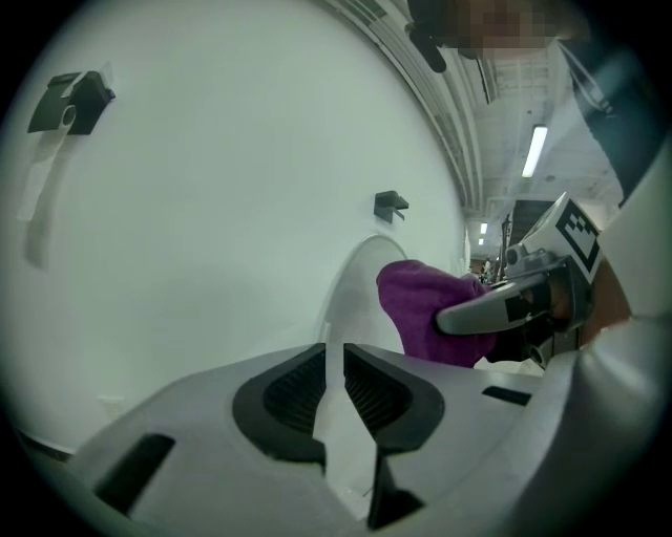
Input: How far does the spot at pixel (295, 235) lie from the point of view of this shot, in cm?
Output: 42.9 centimeters
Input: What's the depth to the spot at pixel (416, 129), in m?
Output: 1.060 meters
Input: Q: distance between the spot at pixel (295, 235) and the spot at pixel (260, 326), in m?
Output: 0.262 meters
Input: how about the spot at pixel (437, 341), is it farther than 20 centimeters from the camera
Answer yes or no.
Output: No
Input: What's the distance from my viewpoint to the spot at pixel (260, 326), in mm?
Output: 372 millimeters
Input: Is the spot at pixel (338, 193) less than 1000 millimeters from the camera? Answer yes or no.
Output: Yes
